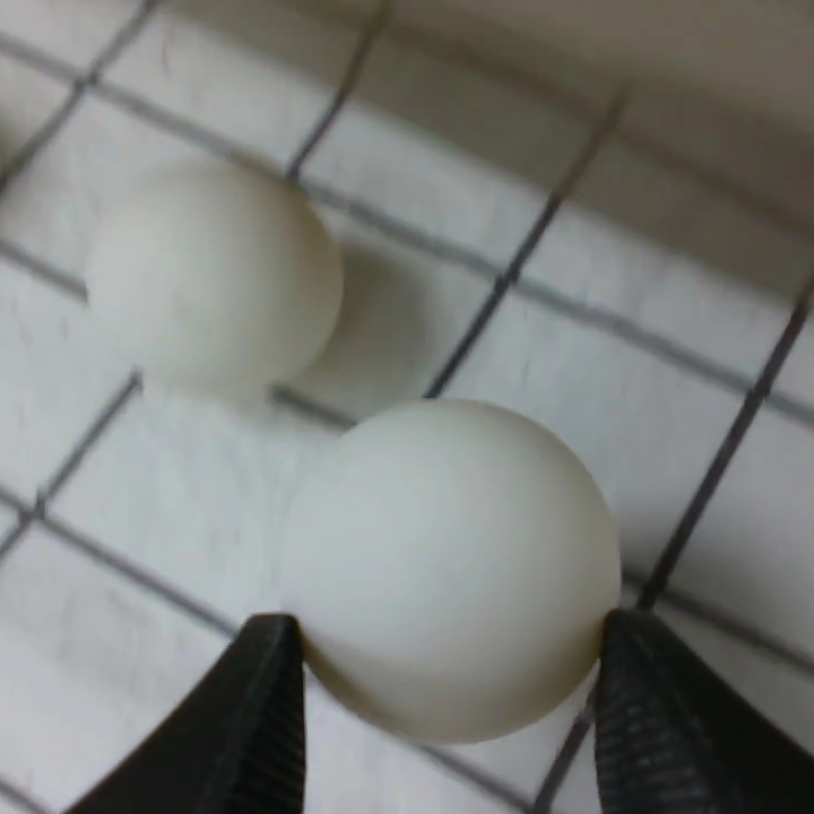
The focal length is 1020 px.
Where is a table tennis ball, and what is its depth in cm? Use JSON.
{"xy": [451, 550], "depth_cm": 10.6}
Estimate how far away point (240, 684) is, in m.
0.097
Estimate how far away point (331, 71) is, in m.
0.203
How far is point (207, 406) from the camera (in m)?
0.179
